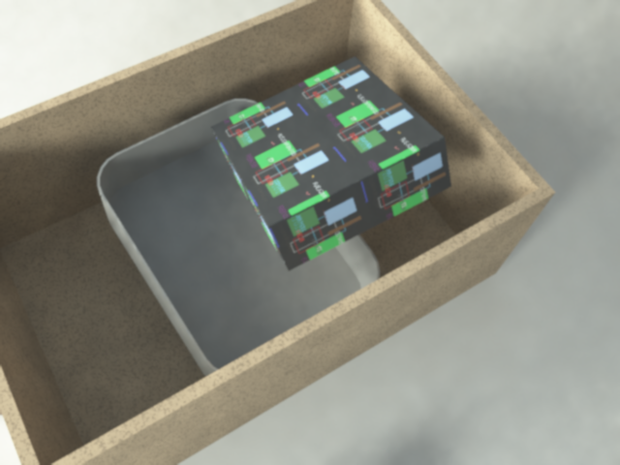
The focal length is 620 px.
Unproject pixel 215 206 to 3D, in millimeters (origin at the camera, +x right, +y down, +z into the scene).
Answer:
(-129, -35, 849)

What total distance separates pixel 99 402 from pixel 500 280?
56.3 centimetres

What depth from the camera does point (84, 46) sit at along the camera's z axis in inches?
41.78

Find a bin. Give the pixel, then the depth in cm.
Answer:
(216, 244), 82.8 cm

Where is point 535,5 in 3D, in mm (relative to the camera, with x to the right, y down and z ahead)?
(416, -419, 1150)

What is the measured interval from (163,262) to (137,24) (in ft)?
1.651

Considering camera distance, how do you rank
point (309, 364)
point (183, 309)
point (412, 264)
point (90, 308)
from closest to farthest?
point (412, 264), point (309, 364), point (183, 309), point (90, 308)

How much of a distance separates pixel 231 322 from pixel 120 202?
219mm

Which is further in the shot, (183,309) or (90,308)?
(90,308)

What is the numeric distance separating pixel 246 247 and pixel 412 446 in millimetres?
329

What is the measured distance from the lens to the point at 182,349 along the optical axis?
0.817 meters

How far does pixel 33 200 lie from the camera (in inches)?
32.78

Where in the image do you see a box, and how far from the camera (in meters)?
(332, 160), 0.690 meters

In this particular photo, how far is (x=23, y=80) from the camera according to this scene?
1.021m

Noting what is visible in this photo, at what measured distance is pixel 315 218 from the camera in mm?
664

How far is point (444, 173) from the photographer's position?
2.300ft

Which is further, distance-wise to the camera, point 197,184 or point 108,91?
point 197,184

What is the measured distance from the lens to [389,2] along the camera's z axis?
44.84 inches

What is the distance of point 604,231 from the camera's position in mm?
929
